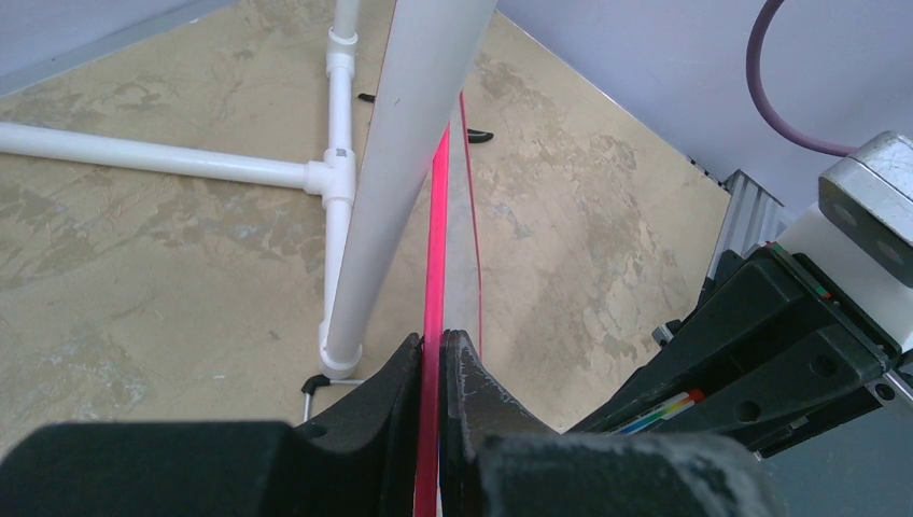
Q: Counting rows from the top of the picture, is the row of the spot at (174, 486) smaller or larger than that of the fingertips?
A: The row number is larger for the spot at (174, 486).
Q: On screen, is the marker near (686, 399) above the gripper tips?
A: No.
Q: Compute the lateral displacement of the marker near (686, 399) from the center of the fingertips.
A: For the marker near (686, 399): 4.2 inches right.
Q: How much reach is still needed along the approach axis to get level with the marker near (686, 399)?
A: Still 0.4 inches.
